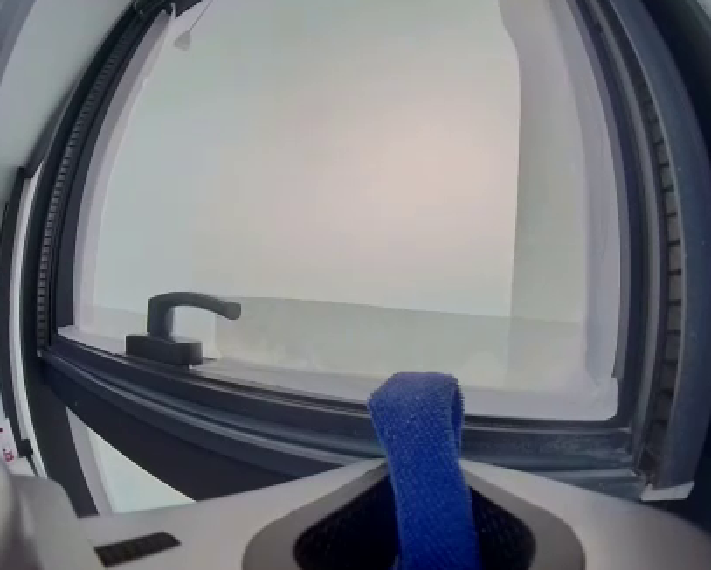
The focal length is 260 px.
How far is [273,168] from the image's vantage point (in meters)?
0.25

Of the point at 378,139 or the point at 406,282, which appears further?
the point at 378,139

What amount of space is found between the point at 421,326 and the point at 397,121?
16.8cm

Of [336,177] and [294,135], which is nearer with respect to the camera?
[336,177]

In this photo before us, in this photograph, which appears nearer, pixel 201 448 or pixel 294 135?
pixel 201 448

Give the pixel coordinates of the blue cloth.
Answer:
[421, 506]

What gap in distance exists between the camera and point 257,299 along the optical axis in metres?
0.24

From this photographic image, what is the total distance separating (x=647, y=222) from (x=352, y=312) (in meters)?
0.20

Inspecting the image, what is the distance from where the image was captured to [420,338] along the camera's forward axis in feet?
0.59

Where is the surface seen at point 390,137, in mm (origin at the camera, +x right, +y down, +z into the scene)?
(24, -121, 207)

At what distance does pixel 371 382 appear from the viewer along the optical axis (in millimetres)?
179

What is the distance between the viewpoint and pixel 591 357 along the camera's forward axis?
0.388ft

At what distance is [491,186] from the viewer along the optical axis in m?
0.17

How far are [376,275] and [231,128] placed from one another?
248 mm

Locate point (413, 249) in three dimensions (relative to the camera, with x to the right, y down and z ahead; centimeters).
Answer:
(4.1, -2.7, 18.9)

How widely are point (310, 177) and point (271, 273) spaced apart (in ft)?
0.29

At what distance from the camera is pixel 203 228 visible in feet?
0.91

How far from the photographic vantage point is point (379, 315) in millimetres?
193
